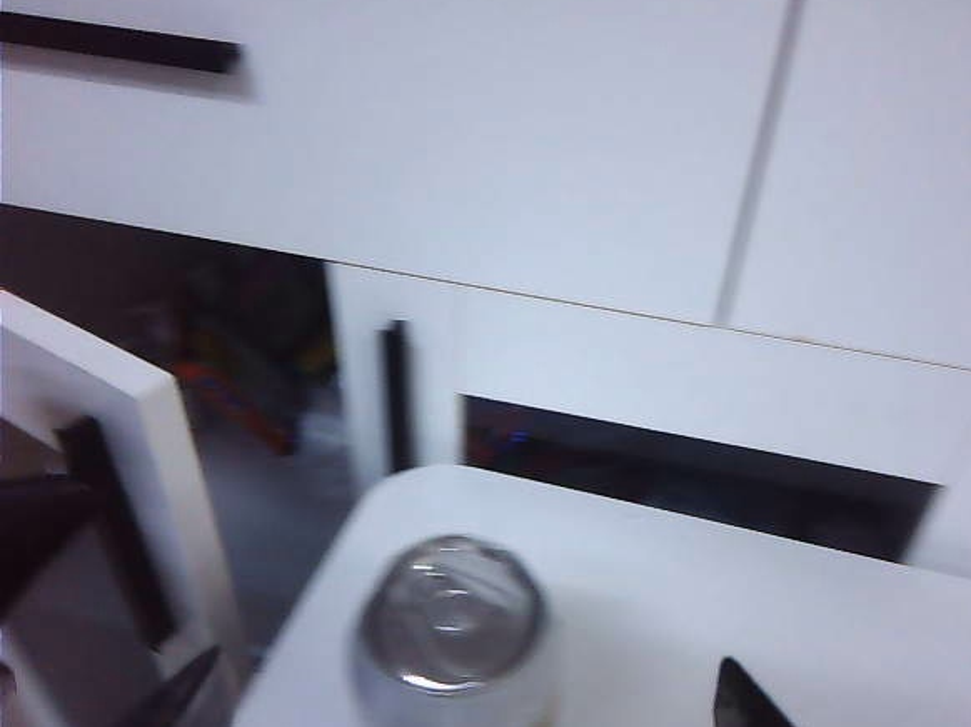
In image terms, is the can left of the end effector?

Yes.

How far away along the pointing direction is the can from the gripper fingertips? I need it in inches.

Around 3 inches.

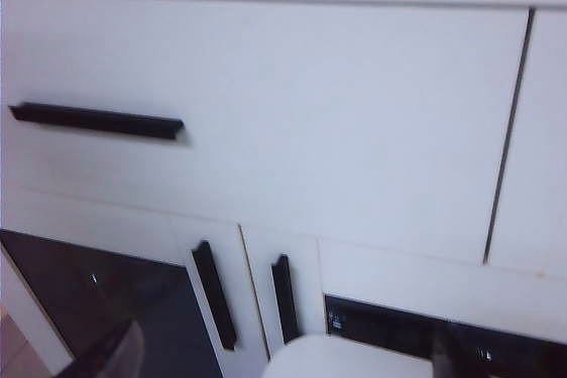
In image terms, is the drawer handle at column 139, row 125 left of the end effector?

Yes.

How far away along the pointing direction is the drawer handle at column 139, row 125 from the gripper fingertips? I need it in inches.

Around 9 inches.

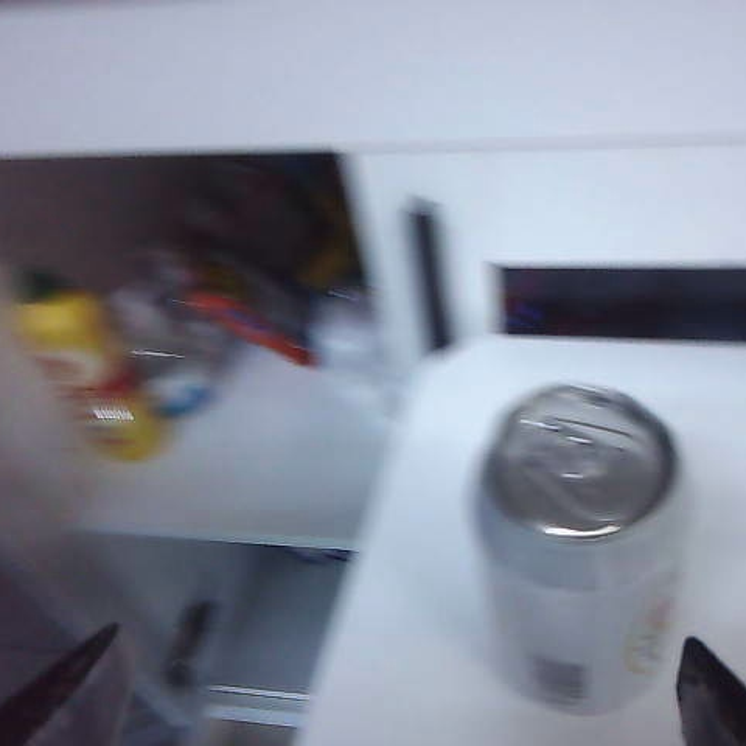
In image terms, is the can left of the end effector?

No.

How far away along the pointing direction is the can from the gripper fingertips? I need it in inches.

Around 3 inches.

